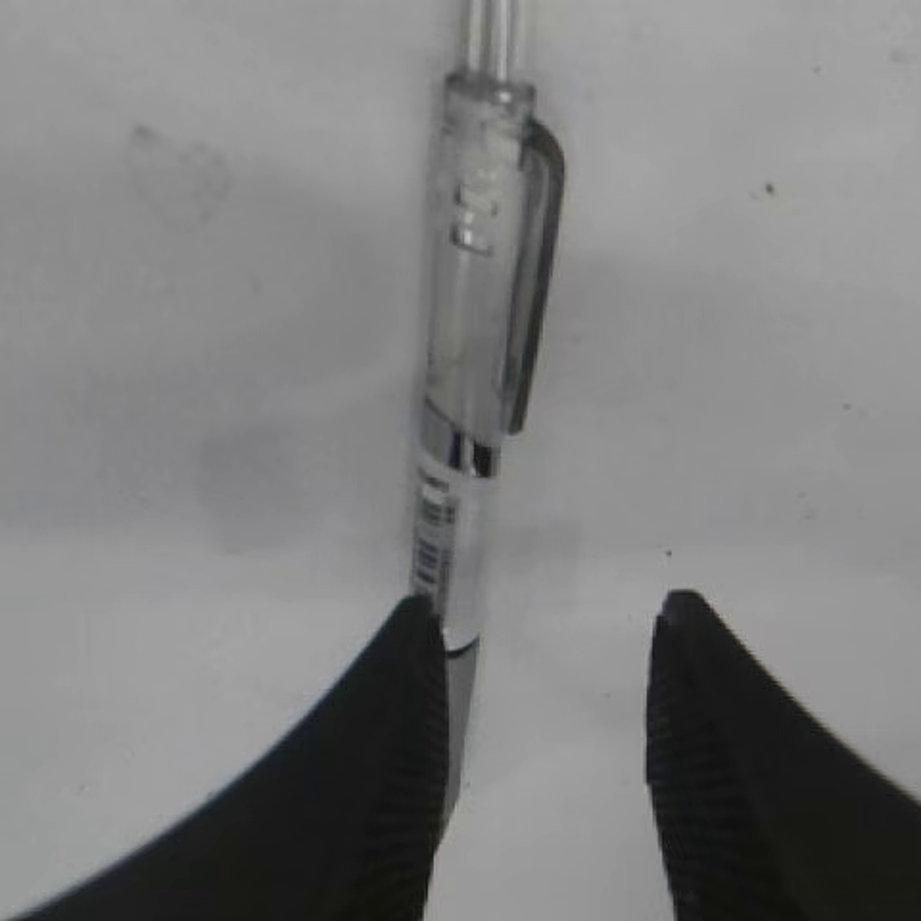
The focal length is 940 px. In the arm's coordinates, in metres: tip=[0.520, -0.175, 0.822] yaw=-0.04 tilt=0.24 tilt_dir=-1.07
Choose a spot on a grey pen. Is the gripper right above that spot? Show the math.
Grey pen: at (499, 167)
Where the gripper would land: (515, 476)
Offset right in the picture ~ -0.002 m
Offset up in the picture ~ 0.050 m
Picture right, in the arm's axes = (cos(yaw), sin(yaw)) = (cos(-0.04), sin(-0.04)) = (0.999, -0.040)
Picture up, in the arm's axes = (-sin(yaw), cos(yaw)) = (0.040, 0.999)
Move = offset right * picture right + offset up * picture up = -0.002 * (0.999, -0.040) + 0.050 * (0.040, 0.999) = (0.000, 0.050) m
Target = tip + move = (0.520, -0.175) + (0.000, 0.050) = (0.520, -0.125) m
Distance to move = sqrt(0.000**2 + 0.050**2) = 0.050 m
Lined up (within 0.02 m)? 0.050 >= 0.02, so no
